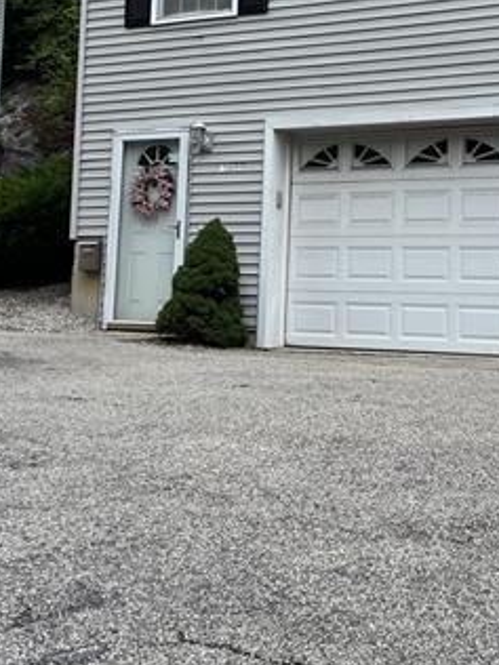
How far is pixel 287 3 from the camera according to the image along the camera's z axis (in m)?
11.4

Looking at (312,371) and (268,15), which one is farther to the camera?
(268,15)

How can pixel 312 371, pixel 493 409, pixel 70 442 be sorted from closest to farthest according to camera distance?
pixel 70 442, pixel 493 409, pixel 312 371

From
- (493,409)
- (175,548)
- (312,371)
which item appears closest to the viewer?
(175,548)

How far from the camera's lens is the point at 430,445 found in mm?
5634

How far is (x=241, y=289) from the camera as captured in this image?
1154cm

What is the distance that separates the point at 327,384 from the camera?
7952 millimetres

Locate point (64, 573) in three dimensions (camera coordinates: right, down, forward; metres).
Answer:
(-0.54, 0.71, 3.81)

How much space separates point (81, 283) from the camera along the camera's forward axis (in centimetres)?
1293

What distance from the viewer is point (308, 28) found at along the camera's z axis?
11.2 metres

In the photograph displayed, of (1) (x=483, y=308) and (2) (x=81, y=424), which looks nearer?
(2) (x=81, y=424)

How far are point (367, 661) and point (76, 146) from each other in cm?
1047

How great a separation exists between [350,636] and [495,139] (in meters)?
7.78

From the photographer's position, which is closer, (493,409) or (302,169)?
(493,409)

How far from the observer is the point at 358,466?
5.20 metres

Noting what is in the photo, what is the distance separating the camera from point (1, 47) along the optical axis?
25904 mm

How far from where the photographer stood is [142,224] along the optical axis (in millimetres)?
12413

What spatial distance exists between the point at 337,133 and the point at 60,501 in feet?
23.7

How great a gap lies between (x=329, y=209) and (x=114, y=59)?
119 inches

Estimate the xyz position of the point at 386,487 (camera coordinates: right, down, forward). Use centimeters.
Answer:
(54, 60, 481)

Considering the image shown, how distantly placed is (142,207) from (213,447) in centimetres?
700

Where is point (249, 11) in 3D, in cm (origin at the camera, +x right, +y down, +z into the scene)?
(-2, -313, 1160)

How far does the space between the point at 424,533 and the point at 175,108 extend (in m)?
8.63
